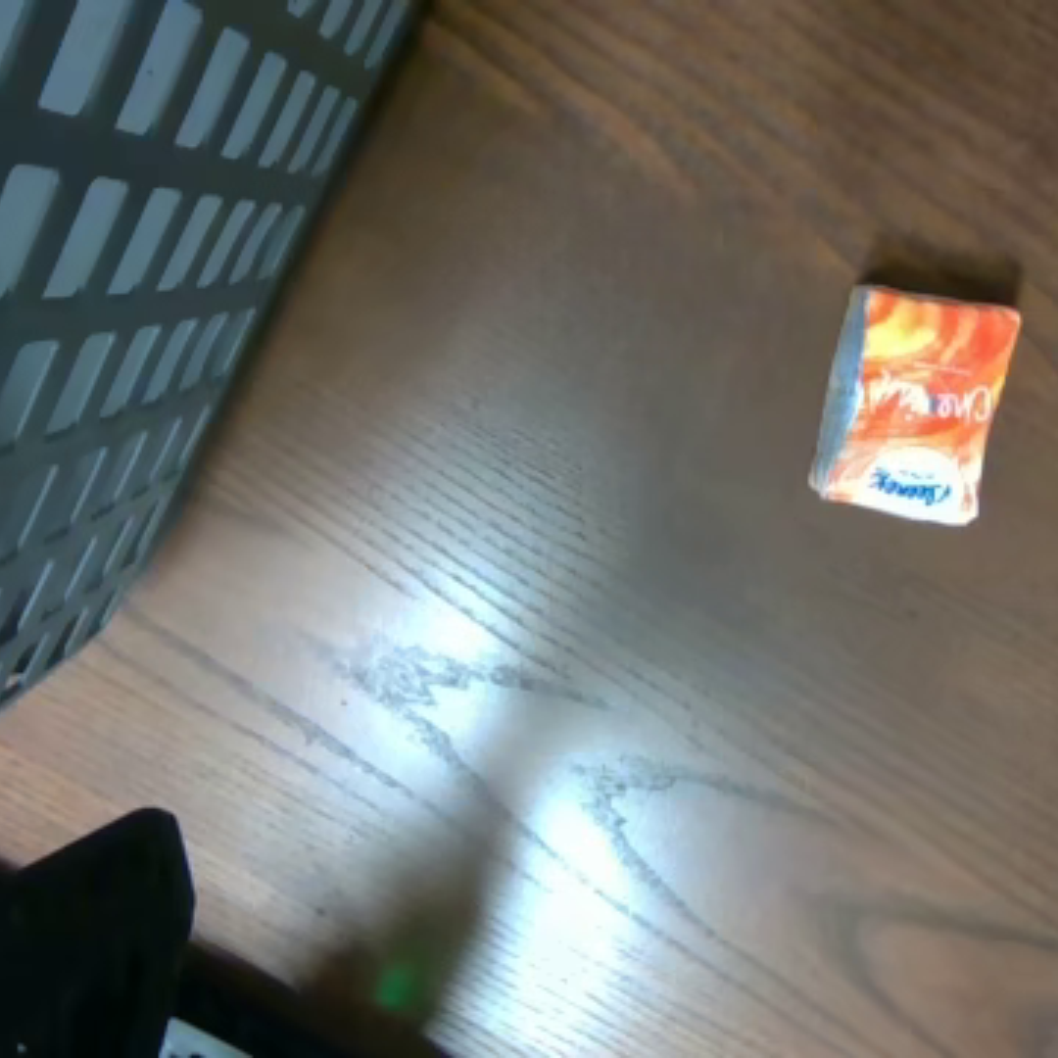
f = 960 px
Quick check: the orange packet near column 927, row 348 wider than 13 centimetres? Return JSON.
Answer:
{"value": false}
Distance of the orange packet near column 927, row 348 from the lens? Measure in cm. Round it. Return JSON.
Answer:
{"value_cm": 31}
